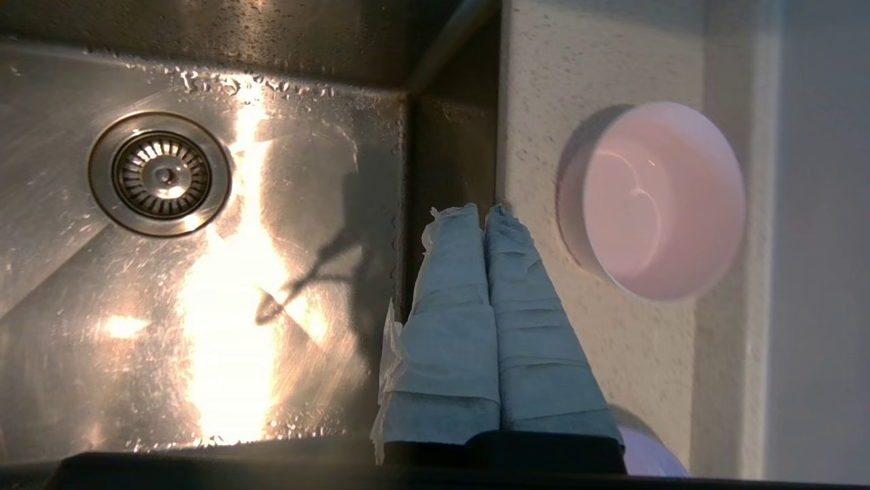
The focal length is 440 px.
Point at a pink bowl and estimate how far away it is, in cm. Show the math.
Pixel: (656, 201)
Opposite edges: (594, 268), (728, 142)
Size in pixels = √((728 − 594)² + (268 − 142)²) = 184 px
Actual size ≈ 12.5 cm
Depth = focal length × actual size ÷ size in pixels = 440 × 12.5 ÷ 184 = 29.9 cm
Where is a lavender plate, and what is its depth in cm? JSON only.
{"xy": [649, 455], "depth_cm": 29.3}
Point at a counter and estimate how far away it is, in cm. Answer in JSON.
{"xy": [611, 340], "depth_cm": 31.0}
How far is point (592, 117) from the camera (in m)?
0.301
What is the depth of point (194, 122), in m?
0.399
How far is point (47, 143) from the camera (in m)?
0.362
